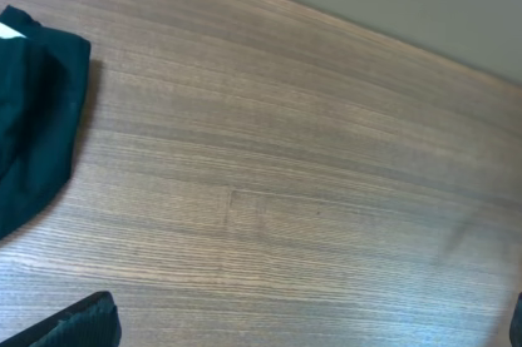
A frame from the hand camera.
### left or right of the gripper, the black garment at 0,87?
left

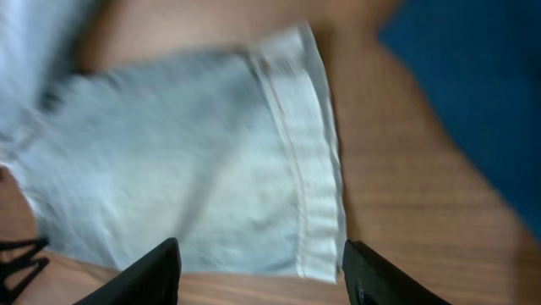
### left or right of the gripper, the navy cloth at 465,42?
right

